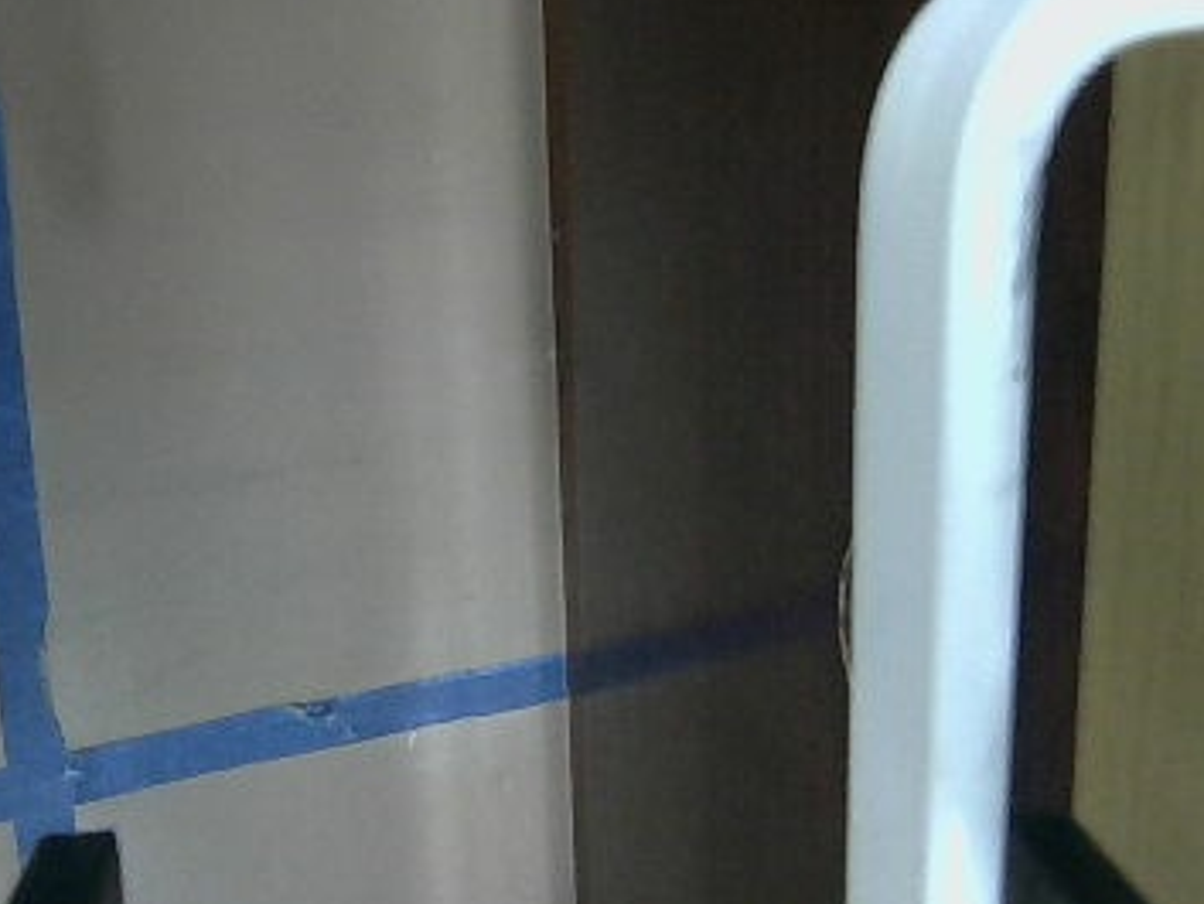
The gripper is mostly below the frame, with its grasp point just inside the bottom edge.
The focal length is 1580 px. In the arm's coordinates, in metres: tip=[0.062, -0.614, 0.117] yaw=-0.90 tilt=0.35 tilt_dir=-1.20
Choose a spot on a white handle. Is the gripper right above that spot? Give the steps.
White handle: at (932, 506)
Going straight down, the gripper lands at: (266, 500)
Error right in the image ~ 0.017 m
Error up in the image ~ 0.048 m
Image right, in the arm's axes = (cos(yaw), sin(yaw)) = (cos(-0.90), sin(-0.90)) = (0.622, -0.783)
Image up, in the arm's axes = (-sin(yaw), cos(yaw)) = (0.783, 0.622)
Move = error right * image right + error up * image up = 0.017 * (0.622, -0.783) + 0.048 * (0.783, 0.622) = (0.048, 0.017) m
Goal = tip + move = (0.062, -0.614) + (0.048, 0.017) = (0.110, -0.597) m
Length of the move = sqrt(0.048**2 + 0.017**2) = 0.051 m
Lined up (within 0.02 m)? 0.051 >= 0.02, so no
